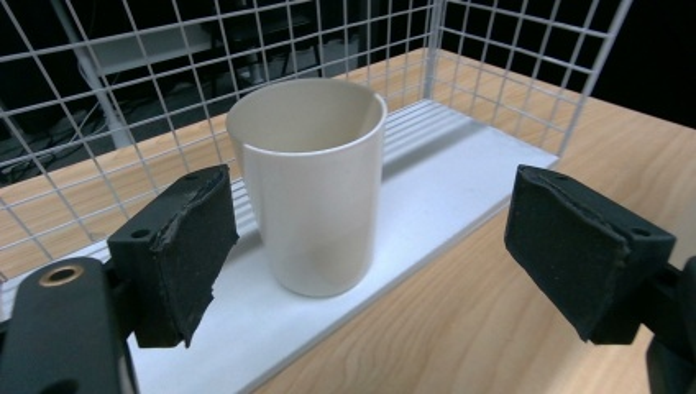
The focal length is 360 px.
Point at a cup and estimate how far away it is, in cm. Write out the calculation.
Location: (306, 127)
Endpoints: (290, 289), (310, 80)
Size in pixels = sqrt((310 - 290)**2 + (289 - 80)**2) = 210 px
Physical size ~ 11.4 cm
Distance from the camera = focal length * physical size / size in pixels = 360 * 11.4 / 210 = 19.5 cm
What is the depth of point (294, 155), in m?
0.133
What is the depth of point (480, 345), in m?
0.198
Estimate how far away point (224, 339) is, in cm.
18.7
